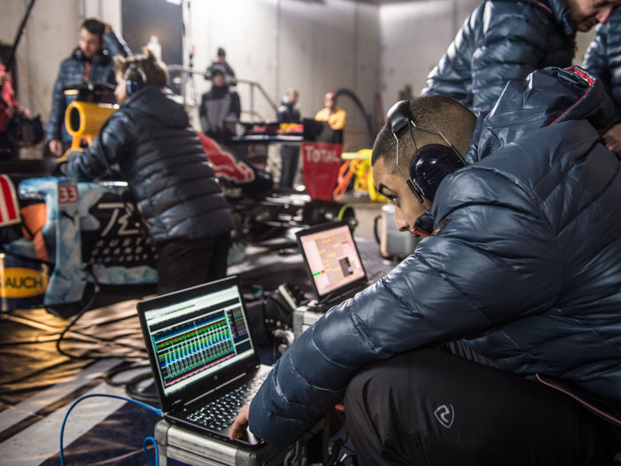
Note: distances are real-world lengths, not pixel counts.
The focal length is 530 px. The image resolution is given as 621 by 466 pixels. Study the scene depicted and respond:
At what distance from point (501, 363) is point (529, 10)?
1.54 metres

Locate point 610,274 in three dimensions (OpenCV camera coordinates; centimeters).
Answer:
(57, 8, 102)

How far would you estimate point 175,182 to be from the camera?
9.20 feet

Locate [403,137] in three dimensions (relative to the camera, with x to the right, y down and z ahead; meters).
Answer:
(0.24, -0.24, 1.35)

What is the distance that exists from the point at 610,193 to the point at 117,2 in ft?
28.9

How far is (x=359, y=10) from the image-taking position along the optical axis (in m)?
15.1

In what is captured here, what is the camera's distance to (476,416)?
43.1 inches

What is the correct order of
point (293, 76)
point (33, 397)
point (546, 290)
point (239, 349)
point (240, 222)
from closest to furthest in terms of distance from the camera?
point (546, 290) → point (239, 349) → point (33, 397) → point (240, 222) → point (293, 76)

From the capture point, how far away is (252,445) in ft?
4.25

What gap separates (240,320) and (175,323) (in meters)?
0.30

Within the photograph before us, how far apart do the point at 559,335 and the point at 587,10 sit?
1.59 m

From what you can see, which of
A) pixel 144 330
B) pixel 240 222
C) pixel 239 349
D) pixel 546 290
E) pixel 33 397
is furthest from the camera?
pixel 240 222

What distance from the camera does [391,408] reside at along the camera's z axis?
45.3 inches

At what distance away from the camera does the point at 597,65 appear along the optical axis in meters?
2.52

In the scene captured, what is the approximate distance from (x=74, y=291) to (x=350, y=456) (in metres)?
2.10

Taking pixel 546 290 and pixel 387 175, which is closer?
pixel 546 290

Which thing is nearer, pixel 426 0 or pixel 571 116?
pixel 571 116

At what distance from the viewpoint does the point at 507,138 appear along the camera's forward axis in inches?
43.7

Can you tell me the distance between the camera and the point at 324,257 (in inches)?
99.9

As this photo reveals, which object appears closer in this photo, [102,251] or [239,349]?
[239,349]

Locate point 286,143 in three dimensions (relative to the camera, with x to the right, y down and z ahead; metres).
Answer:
(-0.24, -0.91, 5.36)

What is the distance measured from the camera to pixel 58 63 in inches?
306

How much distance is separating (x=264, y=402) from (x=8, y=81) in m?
4.81
